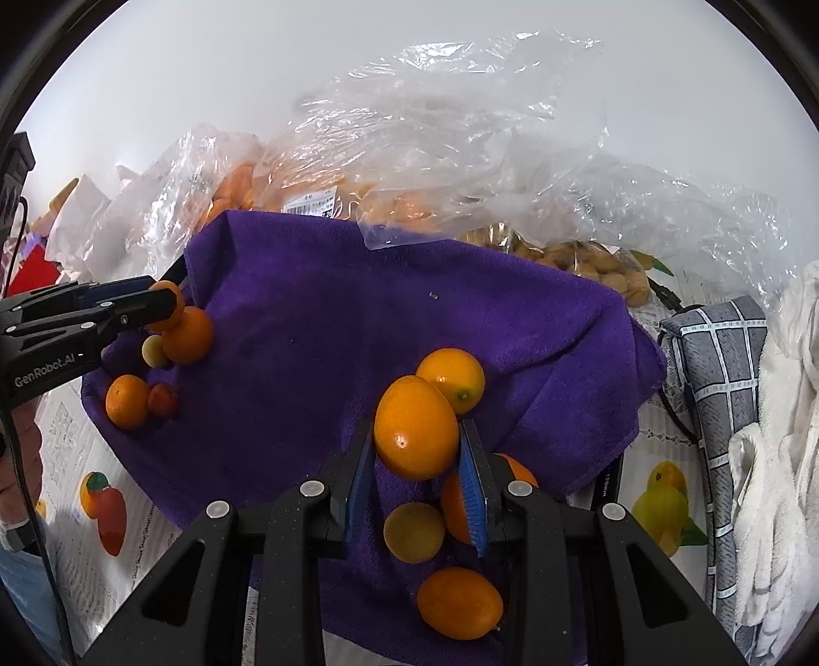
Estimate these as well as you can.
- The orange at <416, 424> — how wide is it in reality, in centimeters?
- ~3.0 centimeters.
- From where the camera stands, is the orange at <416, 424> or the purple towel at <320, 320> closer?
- The orange.
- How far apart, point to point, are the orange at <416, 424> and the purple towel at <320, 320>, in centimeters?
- ~11.8 centimeters.
